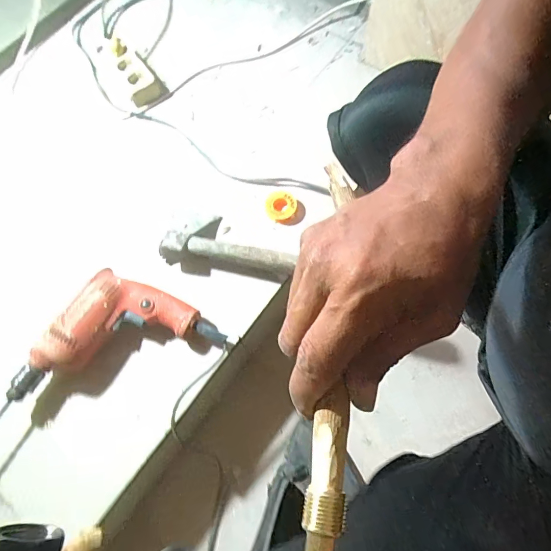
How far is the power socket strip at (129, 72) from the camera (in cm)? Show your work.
Opposite edges: (107, 40), (157, 101)
Physical span ≈ 14.6 cm
Apparent span = √((157 - 107)² + (101 - 40)²) = 79 px
Focal length ≈ 390 px
Distance from the camera = focal length × physical span / apparent span = 390 × 14.6 / 79 = 72.1 cm
